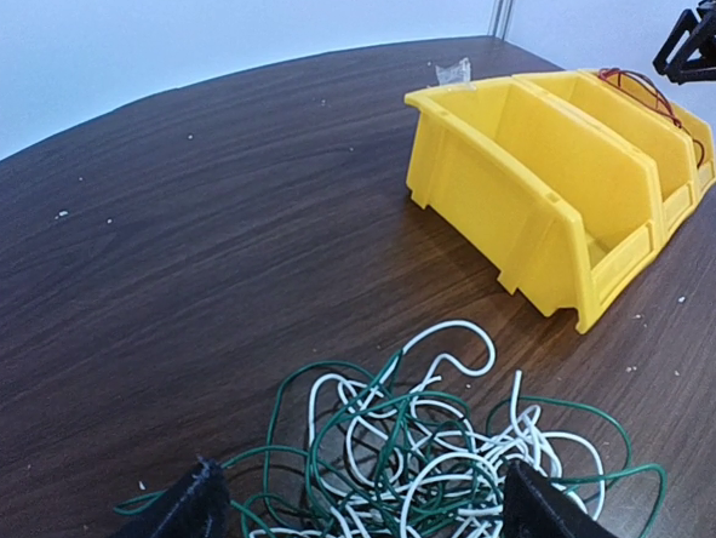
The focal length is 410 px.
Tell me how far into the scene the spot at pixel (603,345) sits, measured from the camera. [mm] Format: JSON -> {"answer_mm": 223}
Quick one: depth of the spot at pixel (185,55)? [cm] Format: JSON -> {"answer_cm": 43.1}
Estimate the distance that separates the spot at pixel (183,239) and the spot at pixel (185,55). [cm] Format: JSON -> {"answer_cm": 31.3}
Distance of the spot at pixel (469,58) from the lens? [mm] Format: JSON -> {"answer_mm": 546}
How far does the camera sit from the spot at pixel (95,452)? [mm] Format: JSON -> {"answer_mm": 163}
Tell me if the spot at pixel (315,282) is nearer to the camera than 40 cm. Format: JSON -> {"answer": true}
